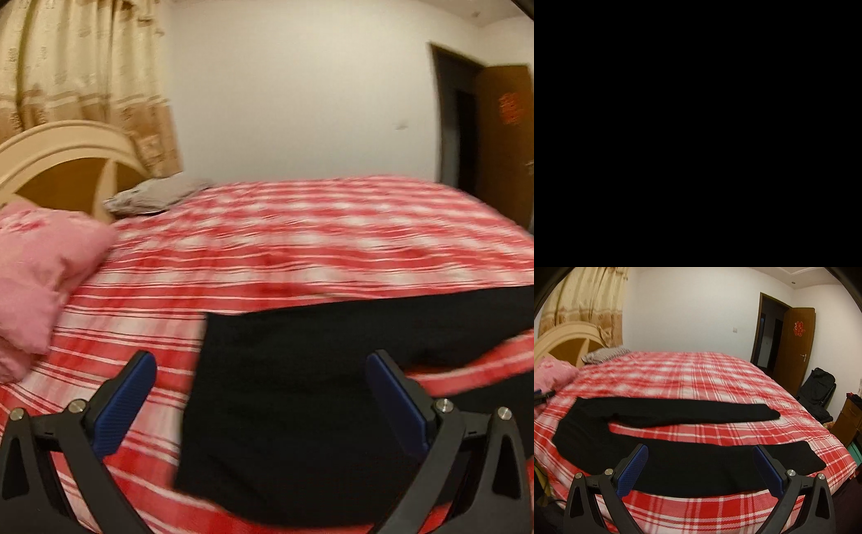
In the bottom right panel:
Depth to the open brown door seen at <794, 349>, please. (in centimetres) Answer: about 180.0 centimetres
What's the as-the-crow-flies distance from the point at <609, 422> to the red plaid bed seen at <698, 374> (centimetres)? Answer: about 55.6 centimetres
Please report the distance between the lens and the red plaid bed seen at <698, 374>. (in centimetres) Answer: about 73.9 centimetres
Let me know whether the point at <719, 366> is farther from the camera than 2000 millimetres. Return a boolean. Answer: false
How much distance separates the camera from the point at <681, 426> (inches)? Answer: about 13.8 inches
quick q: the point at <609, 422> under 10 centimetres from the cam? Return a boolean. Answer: false
